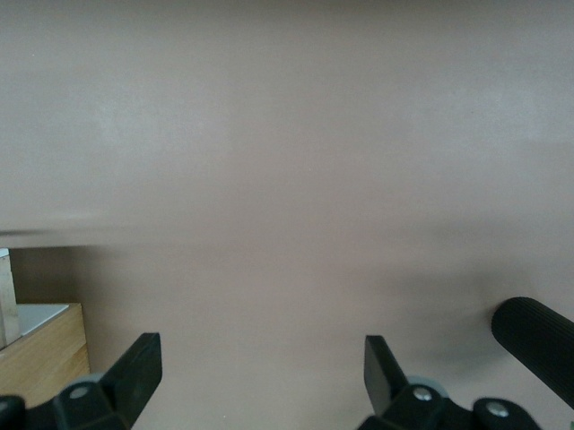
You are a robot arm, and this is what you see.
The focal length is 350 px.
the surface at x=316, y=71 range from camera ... 20.5 inches
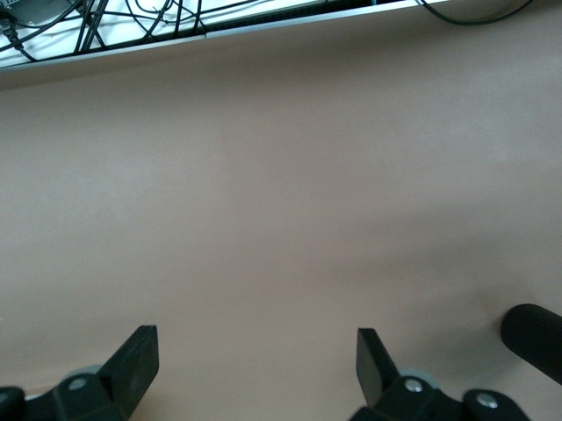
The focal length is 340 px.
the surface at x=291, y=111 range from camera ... 22.5 inches
